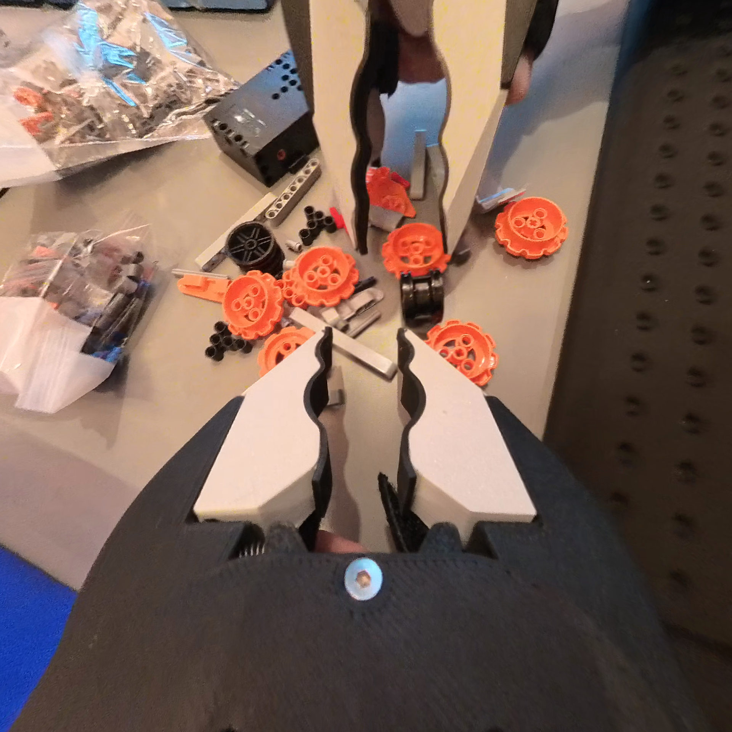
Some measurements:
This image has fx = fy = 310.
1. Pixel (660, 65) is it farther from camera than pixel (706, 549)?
yes
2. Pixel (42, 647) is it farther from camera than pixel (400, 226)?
no
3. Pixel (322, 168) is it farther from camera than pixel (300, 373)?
yes
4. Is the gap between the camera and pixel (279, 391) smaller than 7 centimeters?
no
